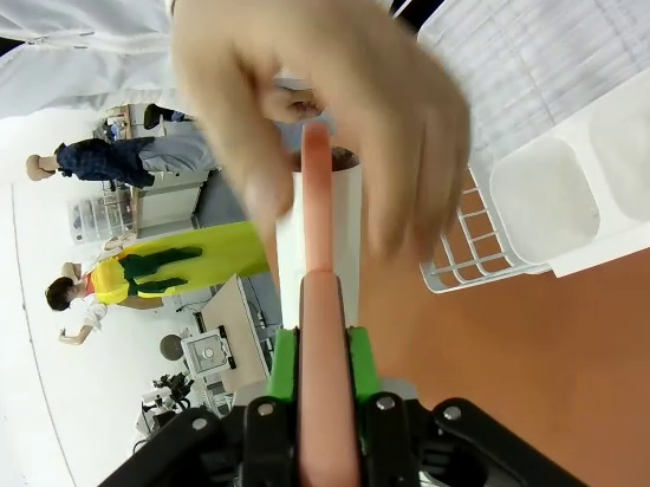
<question>How far apart are the point at 116,227 and the point at 76,236 in real space, point to point? Answer in m. Tell me briefly.</question>
<answer>Straight line: 0.59 metres.</answer>
<question>Tell me the distance from the viewpoint to the point at 27,332. Answer in m. Tell me briefly.</question>
<answer>Roughly 4.45 metres.</answer>
<question>If I drew a straight line from the point at 27,332 to the point at 509,361, how long would it be? Answer in m. Tell me briefly.</question>
<answer>Roughly 5.74 metres.</answer>
<question>Need depth of the point at 50,357 from the camera. Answer in m. Tell me briefly.</question>
<answer>4.53 metres from the camera.</answer>
